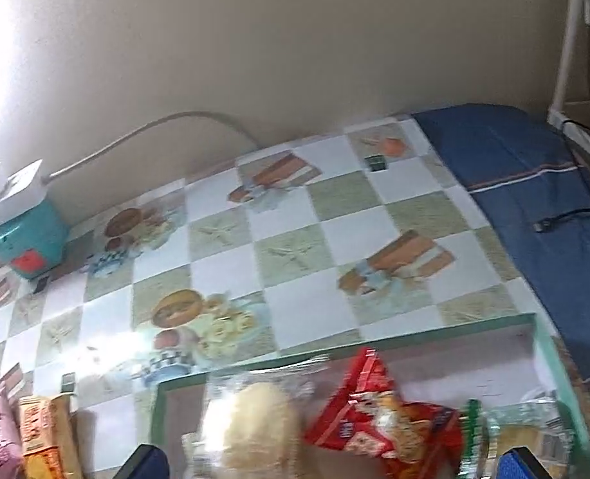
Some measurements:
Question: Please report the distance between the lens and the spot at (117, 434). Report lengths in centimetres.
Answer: About 27.1 cm

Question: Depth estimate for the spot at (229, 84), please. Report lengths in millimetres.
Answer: About 424 mm

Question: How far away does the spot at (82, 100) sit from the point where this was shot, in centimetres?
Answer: About 38.1 cm

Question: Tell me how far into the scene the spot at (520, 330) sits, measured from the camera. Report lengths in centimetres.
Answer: About 25.1 cm

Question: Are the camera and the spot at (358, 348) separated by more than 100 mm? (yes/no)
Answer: Yes

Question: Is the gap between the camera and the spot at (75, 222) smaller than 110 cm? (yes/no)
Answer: Yes

